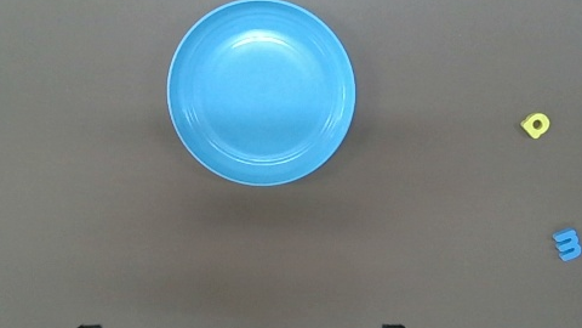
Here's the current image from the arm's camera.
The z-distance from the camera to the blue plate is 0.506 m.
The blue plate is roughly 0.196 m across.
